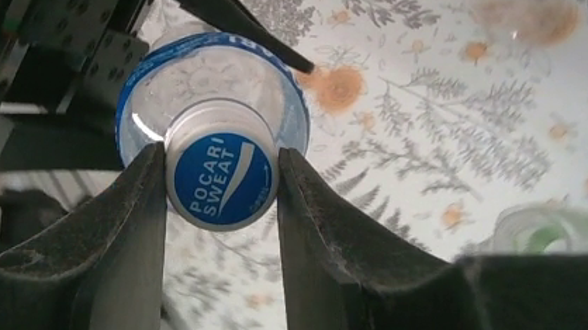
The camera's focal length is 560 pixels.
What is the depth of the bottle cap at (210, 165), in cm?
13.7
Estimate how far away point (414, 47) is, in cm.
47.4
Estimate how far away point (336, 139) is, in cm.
48.3
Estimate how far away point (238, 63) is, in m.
0.177
